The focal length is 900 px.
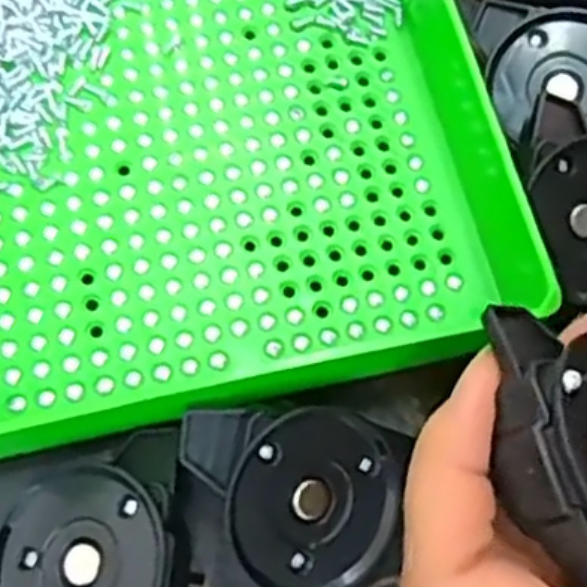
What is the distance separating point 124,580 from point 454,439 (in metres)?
0.081

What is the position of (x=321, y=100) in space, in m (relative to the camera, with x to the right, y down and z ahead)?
(0.008, -0.054, 0.250)

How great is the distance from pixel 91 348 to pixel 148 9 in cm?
10.0

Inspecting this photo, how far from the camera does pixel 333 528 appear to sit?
0.211 metres

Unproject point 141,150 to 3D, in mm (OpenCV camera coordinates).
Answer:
(-41, -39, 241)

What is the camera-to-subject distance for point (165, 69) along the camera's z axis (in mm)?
249

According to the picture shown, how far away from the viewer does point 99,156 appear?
240mm

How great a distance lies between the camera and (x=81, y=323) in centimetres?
22.6

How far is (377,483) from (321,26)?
0.421ft

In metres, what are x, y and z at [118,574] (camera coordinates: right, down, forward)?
(-0.038, 0.060, 0.200)

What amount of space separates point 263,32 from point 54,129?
6.6 cm

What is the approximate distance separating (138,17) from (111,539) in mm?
142

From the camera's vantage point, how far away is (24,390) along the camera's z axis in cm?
21.9

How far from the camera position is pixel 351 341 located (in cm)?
22.8

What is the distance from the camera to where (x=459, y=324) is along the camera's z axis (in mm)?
229

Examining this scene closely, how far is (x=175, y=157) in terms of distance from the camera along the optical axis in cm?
24.0

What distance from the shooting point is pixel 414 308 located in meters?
0.232
